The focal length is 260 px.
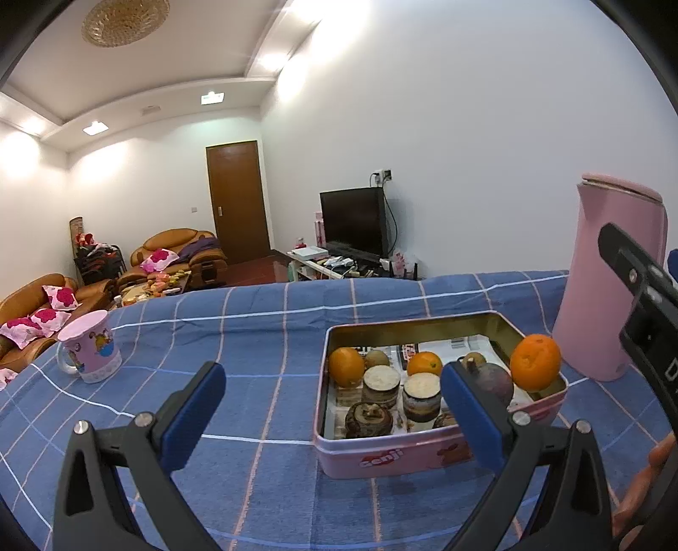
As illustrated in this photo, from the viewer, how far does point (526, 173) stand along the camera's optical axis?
2.464 feet

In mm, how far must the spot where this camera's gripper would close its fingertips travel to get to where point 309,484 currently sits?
105

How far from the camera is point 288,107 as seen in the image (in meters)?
2.60

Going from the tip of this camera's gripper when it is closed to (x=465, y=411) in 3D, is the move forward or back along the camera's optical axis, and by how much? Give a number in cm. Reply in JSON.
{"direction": "back", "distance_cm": 5.2}

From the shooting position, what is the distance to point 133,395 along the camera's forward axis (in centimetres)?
22.7

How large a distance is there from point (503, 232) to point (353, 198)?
40.47 inches

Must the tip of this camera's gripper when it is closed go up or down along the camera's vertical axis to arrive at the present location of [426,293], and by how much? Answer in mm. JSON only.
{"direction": "up", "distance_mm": 30}

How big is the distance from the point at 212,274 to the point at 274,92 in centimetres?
274.7

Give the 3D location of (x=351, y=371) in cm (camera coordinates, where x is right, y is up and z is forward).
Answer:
(1.9, -7.8, 23.8)

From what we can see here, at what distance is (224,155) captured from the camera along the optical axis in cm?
363.8

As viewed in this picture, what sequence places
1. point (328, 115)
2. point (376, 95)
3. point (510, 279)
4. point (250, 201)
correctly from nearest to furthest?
point (510, 279) → point (376, 95) → point (328, 115) → point (250, 201)

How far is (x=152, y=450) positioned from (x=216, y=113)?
15.963 feet

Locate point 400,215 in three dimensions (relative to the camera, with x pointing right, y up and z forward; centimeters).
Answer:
(43.2, 46.5, 153.9)

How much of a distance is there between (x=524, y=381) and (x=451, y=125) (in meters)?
1.30

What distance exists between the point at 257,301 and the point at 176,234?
381.1cm

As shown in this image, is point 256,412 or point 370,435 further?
point 256,412

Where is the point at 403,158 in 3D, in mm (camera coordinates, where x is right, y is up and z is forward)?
(431, 784, 1371)

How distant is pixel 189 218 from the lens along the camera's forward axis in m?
3.63

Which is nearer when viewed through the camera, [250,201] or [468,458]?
[468,458]

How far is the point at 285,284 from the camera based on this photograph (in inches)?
14.07

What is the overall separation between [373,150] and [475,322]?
1.64m

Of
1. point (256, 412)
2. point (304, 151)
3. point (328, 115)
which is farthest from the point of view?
point (304, 151)

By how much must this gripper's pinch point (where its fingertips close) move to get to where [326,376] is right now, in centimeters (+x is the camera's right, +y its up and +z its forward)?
(-0.4, -4.3, 9.7)

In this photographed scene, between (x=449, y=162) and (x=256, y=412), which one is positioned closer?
(x=256, y=412)

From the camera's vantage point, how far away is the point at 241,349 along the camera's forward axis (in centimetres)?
31.0

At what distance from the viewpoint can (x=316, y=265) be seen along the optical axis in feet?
6.32

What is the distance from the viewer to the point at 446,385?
9.7 centimetres
